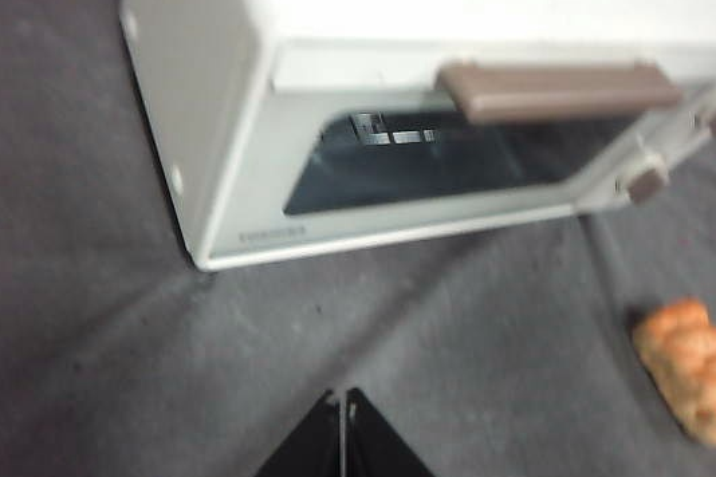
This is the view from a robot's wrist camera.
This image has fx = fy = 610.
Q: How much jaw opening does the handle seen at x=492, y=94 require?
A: 2.4 centimeters
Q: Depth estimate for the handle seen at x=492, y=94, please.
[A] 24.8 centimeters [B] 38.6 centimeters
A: A
